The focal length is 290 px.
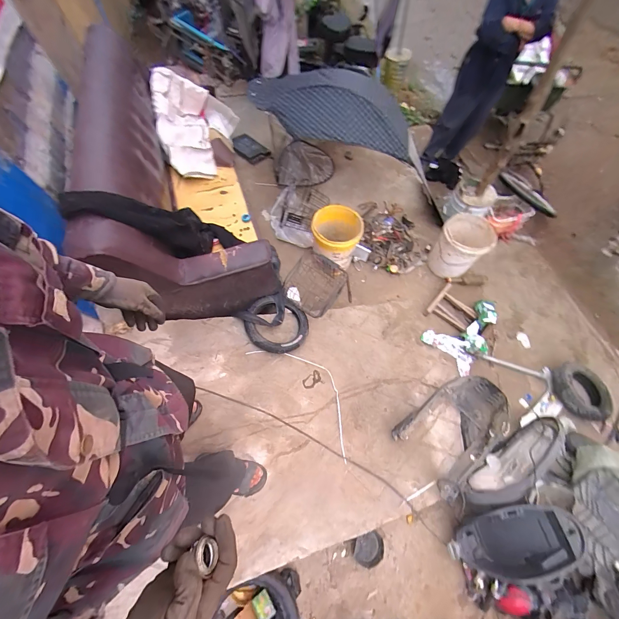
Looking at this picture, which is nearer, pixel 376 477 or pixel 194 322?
pixel 376 477

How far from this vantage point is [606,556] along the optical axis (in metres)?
1.21

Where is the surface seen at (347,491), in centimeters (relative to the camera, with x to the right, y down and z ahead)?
(16.0, 77.2, 124.2)

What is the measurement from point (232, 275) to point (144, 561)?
1.07 m

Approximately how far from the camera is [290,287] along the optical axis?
65.80 inches

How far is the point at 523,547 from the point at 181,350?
1700mm

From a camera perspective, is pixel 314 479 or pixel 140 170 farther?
pixel 140 170

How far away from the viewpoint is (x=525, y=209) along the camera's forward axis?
209.9 centimetres

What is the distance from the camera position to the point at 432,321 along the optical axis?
1.81m

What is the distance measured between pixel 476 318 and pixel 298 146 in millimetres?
1767

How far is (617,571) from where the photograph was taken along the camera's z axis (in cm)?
122.3

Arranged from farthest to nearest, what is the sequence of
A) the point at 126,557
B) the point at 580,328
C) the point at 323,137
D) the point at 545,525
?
the point at 580,328
the point at 323,137
the point at 545,525
the point at 126,557

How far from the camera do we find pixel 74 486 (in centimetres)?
24.2

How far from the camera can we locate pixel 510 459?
4.313 feet

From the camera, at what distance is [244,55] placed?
85.26 inches

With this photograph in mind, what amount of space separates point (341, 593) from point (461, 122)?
9.134ft

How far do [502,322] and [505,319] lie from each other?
0.03 meters

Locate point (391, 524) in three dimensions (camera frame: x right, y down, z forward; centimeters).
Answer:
(37.5, 98.8, 134.1)

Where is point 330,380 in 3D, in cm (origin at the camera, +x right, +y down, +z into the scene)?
(10.9, 36.3, 150.3)

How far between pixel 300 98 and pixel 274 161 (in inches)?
26.50

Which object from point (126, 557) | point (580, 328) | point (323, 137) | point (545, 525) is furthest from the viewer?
point (580, 328)

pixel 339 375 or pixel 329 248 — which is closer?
pixel 339 375

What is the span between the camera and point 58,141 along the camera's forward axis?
1.38 m
